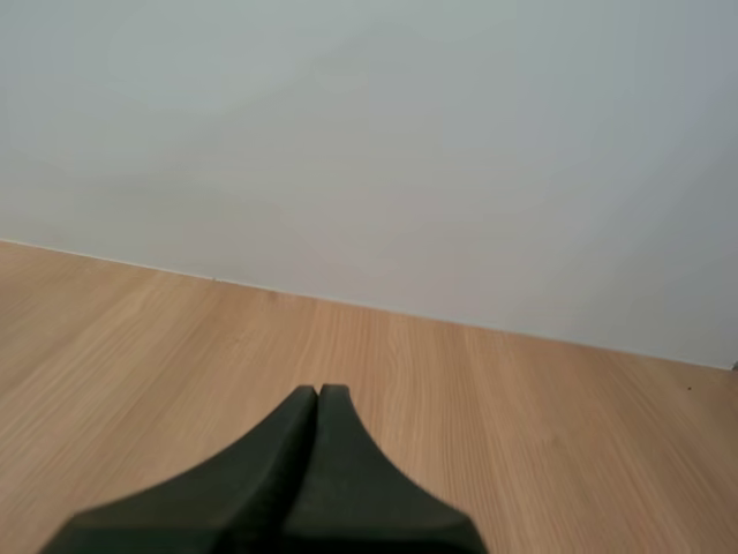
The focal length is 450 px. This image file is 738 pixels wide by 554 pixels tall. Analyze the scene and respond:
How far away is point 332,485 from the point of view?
0.215ft

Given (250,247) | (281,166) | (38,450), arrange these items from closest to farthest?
(38,450), (281,166), (250,247)

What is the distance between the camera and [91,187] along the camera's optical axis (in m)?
0.462

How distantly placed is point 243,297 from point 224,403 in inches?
6.36

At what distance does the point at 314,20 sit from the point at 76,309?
336 mm

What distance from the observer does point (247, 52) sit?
39.8 centimetres

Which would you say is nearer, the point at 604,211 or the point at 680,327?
the point at 604,211

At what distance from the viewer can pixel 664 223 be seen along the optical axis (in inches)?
17.52

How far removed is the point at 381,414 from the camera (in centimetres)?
35.0

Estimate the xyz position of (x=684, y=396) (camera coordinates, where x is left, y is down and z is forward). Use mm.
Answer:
(-316, 116, 447)

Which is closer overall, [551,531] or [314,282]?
[551,531]

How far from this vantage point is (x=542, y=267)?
47.1 cm

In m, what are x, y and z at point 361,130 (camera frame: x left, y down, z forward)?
(0.010, -0.142, 0.422)

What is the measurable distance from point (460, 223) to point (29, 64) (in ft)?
1.428

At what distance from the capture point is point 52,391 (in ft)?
1.034

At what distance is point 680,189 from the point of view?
430 millimetres

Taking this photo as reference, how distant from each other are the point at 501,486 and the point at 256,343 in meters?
0.233

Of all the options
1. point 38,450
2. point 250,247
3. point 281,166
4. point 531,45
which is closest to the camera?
point 38,450

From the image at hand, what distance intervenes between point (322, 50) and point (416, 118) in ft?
0.338

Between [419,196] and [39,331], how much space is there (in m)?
0.357

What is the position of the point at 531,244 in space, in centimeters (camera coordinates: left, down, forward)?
(-16.4, -3.9, 46.1)

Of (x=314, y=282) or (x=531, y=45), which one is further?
(x=314, y=282)

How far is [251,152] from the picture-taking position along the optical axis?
0.437m
